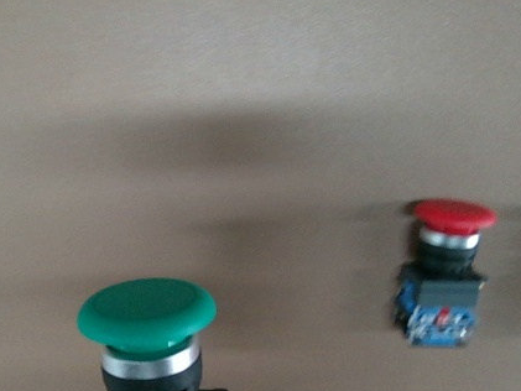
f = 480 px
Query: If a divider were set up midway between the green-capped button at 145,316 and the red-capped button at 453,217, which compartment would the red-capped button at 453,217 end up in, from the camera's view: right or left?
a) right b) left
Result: a
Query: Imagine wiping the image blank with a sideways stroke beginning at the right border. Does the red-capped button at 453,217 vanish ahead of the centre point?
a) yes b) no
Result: a
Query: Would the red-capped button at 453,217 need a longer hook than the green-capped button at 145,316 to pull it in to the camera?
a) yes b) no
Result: a
